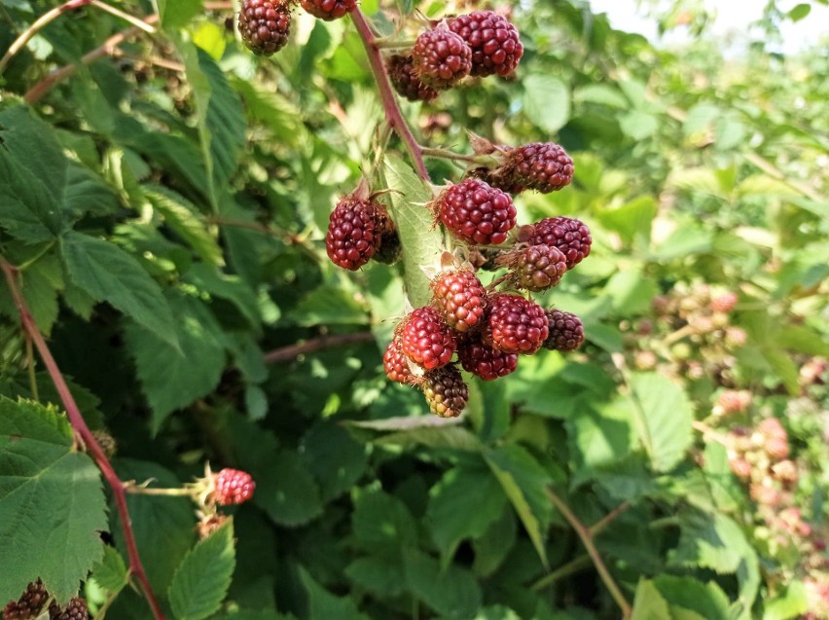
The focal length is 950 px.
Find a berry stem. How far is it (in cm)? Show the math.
Location: (389, 93)
Edge pixels: (354, 8), (426, 181)
Size in pixels = √((426 - 354)² + (181 - 8)²) = 187 px
Physical size ≈ 4.8 cm
Distance = focal length × physical size / size in pixels = 950 × 4.8 / 187 = 24.4 cm
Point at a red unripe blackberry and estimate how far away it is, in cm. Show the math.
Location: (535, 168)
Edge pixels: (492, 173), (572, 164)
Size in pixels = √((572 - 492)² + (173 - 164)²) = 81 px
Physical size ≈ 2.1 cm
Distance = focal length × physical size / size in pixels = 950 × 2.1 / 81 = 24.6 cm
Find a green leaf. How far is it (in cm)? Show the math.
Location: (413, 229)
Edge pixels: (399, 159), (426, 303)
Size in pixels = √((426 - 399)² + (303 - 159)²) = 147 px
Physical size ≈ 3.7 cm
Distance = focal length × physical size / size in pixels = 950 × 3.7 / 147 = 23.9 cm
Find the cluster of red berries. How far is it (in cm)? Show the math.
Location: (455, 54)
Edge pixels: (390, 79), (517, 31)
Size in pixels = √((517 - 390)² + (79 - 31)²) = 136 px
Physical size ≈ 3.6 cm
Distance = focal length × physical size / size in pixels = 950 × 3.6 / 136 = 25.1 cm
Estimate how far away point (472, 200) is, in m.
0.23
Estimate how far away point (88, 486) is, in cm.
26.3
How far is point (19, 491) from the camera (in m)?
0.26
